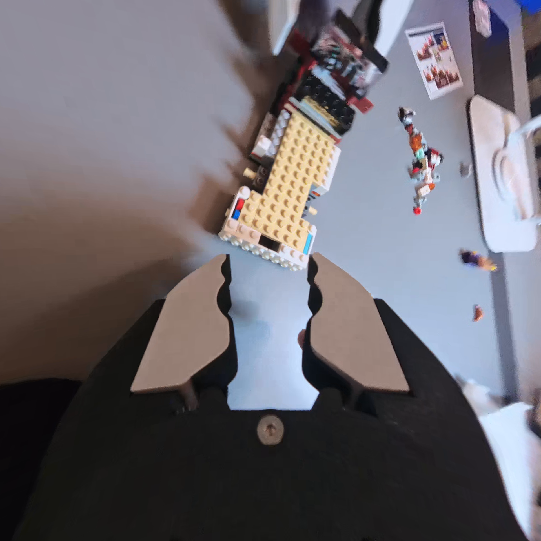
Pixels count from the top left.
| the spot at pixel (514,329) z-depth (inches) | 13.0 |
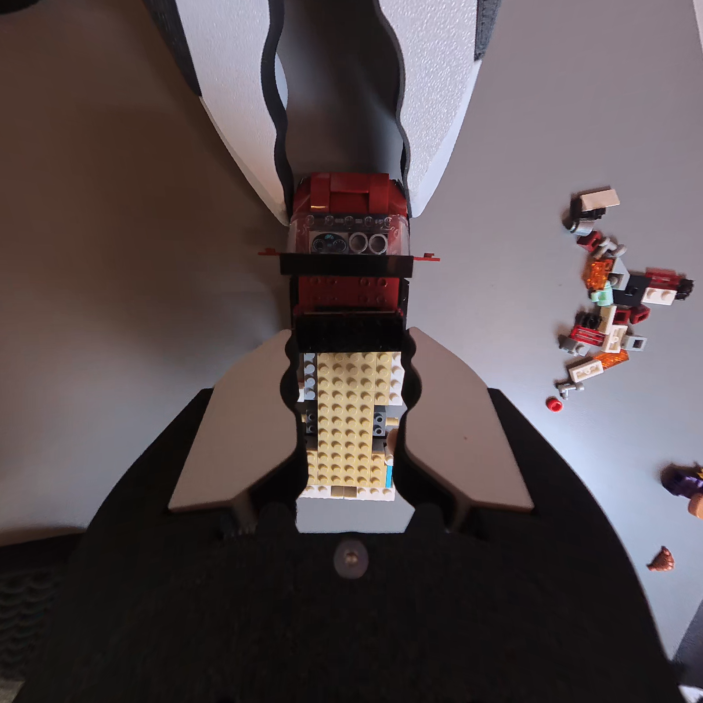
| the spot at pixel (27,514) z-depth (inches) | 8.7 |
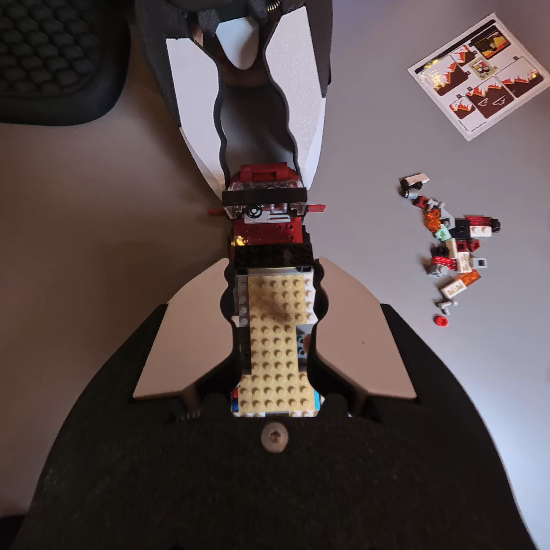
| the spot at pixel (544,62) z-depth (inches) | 8.0 |
